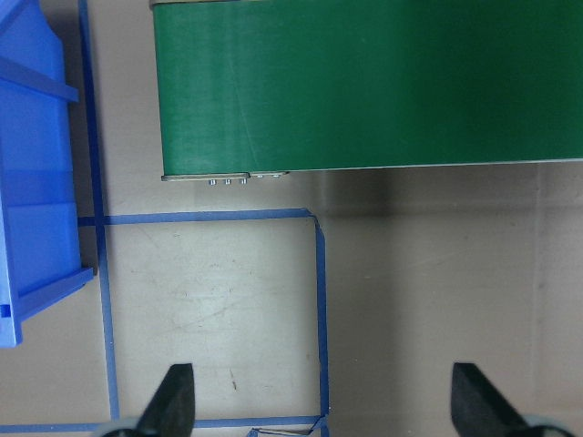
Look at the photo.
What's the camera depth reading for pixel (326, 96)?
38.0 cm
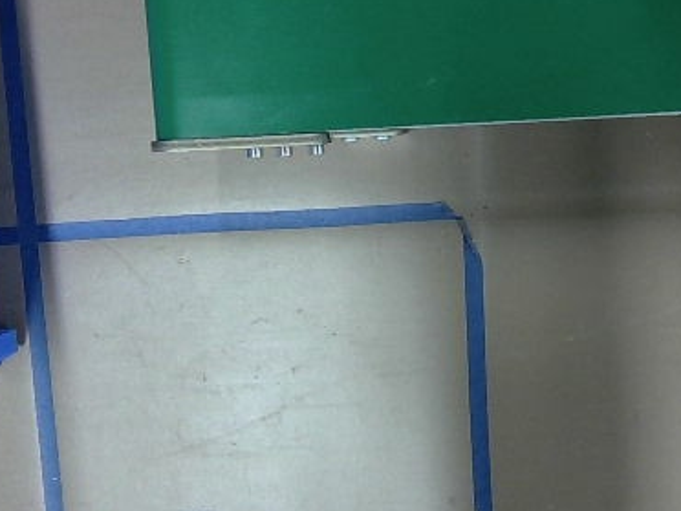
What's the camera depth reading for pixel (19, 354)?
48.5 cm
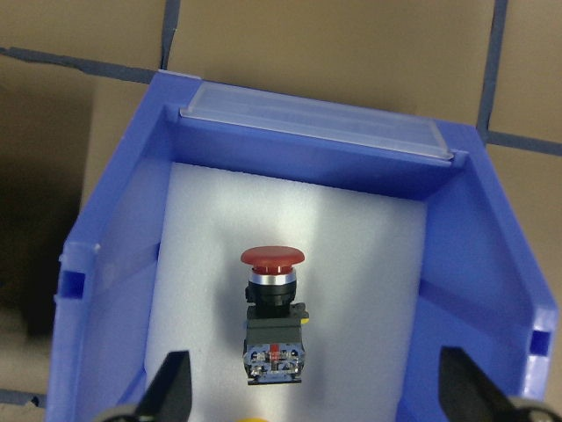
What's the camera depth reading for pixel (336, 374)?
27.3 cm
